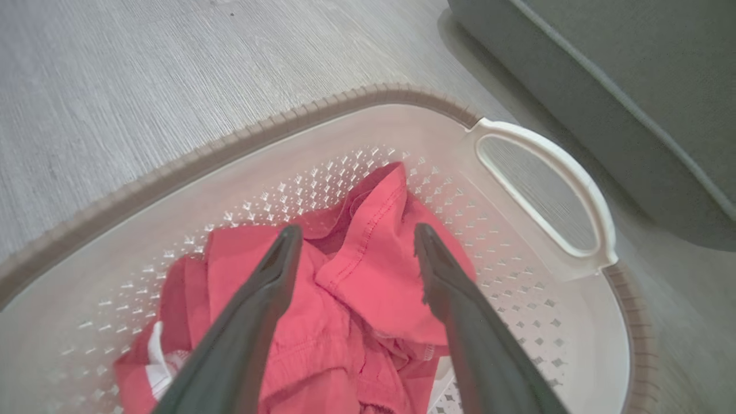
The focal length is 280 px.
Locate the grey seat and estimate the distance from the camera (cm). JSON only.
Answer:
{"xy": [632, 87], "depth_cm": 29.2}

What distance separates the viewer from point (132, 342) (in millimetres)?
162

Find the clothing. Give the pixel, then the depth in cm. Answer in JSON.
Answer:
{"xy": [374, 269], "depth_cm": 19.9}

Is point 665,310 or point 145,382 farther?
point 665,310

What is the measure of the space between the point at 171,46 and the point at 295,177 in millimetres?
315

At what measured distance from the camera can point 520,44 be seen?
1.227ft

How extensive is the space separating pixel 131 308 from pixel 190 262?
0.124 feet

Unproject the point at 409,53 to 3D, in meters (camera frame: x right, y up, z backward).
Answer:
(0.072, 0.233, -0.449)

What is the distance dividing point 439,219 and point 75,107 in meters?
0.402

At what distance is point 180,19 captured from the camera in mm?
375

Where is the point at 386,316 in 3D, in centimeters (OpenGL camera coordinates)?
(1.4, -7.7, -18.4)

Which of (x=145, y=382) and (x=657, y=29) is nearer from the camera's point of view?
(x=145, y=382)

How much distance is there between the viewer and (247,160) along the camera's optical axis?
155 millimetres

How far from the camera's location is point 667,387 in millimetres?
312

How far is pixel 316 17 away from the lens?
436 millimetres

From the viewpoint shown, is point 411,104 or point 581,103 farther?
point 581,103

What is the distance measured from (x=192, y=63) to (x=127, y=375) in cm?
34.5

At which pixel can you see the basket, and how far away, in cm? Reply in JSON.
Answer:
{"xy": [230, 146], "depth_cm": 14.0}

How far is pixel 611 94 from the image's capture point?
312 mm

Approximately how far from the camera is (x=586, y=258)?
17.0cm
